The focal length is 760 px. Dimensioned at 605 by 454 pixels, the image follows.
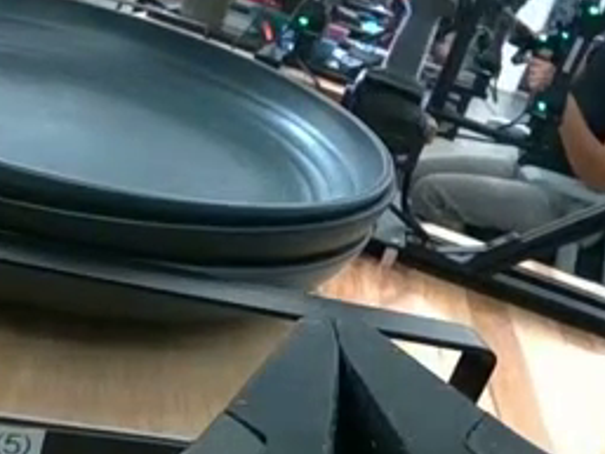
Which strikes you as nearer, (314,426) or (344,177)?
(314,426)

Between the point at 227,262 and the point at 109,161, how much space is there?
3.17 inches

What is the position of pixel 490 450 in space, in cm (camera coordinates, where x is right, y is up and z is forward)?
(1.6, -2.0, 6.8)

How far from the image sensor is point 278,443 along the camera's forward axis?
2.67 inches

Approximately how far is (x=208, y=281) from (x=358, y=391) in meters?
0.091

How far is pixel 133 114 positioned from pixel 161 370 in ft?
0.441

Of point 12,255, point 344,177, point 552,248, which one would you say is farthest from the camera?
point 552,248

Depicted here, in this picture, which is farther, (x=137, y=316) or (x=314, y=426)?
(x=137, y=316)

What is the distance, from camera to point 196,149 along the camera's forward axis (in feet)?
0.885

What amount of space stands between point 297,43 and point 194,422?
2007mm

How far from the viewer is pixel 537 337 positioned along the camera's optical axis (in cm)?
72.0

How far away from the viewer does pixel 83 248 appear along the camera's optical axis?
6.25 inches

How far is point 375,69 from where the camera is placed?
74.7cm

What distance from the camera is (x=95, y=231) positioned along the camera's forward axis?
0.515 feet

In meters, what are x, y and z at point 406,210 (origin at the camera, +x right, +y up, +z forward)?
(0.111, 0.018, 0.832)

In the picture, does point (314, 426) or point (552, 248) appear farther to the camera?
point (552, 248)

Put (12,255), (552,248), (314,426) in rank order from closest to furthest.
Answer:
(314,426)
(12,255)
(552,248)

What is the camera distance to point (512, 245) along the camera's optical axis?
2.613 ft

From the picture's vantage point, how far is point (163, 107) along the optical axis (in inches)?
11.69

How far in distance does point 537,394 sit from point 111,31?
0.448 meters

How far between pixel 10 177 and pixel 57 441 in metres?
0.053

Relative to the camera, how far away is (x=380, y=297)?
26.82 inches

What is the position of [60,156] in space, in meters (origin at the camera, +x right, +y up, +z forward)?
(-0.074, 0.021, 0.229)
